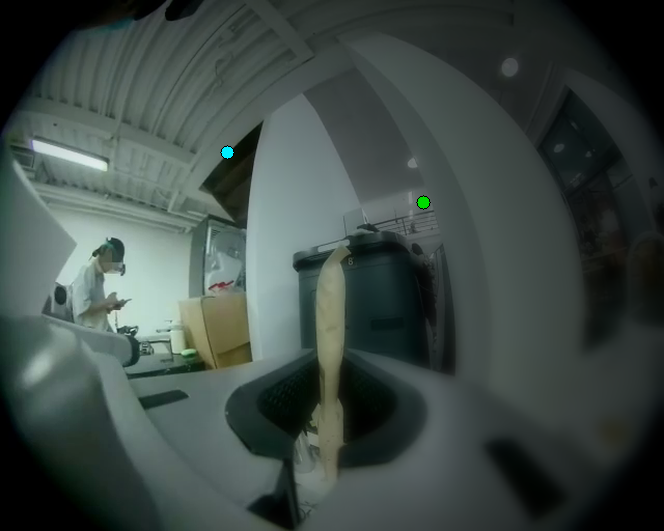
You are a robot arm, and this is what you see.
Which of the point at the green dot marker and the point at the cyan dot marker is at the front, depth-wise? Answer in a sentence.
The point at the cyan dot marker sits closer.
